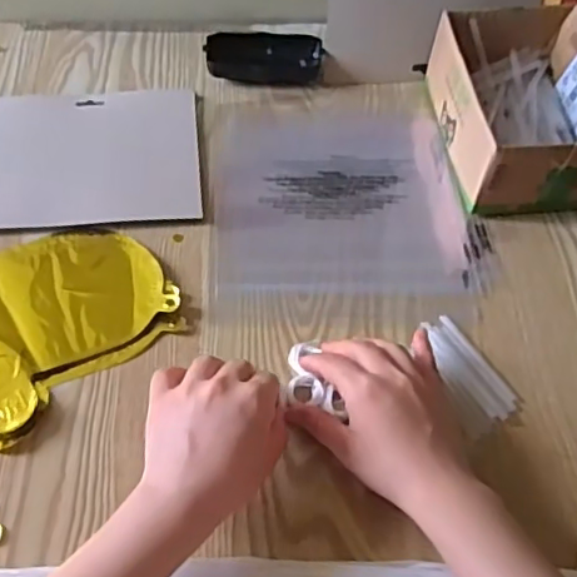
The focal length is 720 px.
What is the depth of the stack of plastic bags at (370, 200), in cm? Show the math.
Edge pixels: (213, 222), (486, 228)
Actual size ≈ 23.0 cm
Apparent size = sqrt((486 - 213)^2 + (228 - 222)^2) = 273 px
Distance from the camera = focal length * actual size / apparent size = 720 * 23.0 / 273 = 60.7 cm
